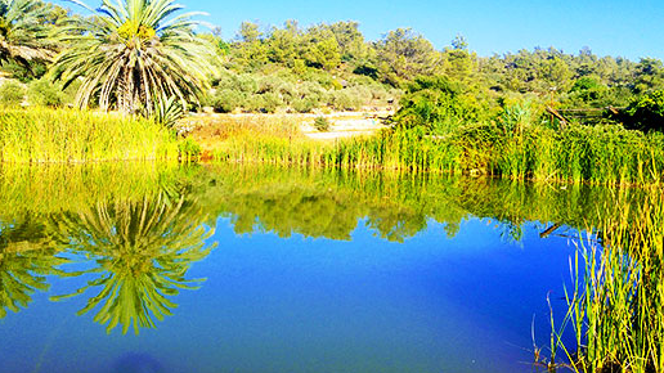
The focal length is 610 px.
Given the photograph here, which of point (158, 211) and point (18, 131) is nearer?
point (158, 211)

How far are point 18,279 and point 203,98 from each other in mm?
14580

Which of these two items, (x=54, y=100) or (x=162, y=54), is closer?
(x=162, y=54)

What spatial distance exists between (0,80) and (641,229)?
25.7 meters

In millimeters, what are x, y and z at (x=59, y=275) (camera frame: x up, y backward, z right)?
(-503, -3318, -1534)

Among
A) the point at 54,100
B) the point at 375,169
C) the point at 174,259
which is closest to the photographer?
the point at 174,259

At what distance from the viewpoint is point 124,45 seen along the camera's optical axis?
49.1 ft

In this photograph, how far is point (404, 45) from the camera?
38208mm

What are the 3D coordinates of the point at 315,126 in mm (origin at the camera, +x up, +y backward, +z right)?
(1860, -18903, -514)

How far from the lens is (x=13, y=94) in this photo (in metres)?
20.3

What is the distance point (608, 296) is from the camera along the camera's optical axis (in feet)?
7.67

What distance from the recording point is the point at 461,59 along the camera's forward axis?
36387 millimetres

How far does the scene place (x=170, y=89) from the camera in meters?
15.9

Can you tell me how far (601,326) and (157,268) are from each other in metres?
2.43

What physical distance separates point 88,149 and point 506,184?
26.4ft

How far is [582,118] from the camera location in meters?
17.0

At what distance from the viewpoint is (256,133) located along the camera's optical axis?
15.4 m

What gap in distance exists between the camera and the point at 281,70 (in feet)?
99.9

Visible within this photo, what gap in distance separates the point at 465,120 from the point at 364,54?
79.2 ft

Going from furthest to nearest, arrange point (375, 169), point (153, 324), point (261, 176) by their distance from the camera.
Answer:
1. point (375, 169)
2. point (261, 176)
3. point (153, 324)

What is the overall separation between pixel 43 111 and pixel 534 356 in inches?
462

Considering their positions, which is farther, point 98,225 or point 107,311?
point 98,225

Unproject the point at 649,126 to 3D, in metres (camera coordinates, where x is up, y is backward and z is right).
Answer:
(1.26, -13.29, 6.69)
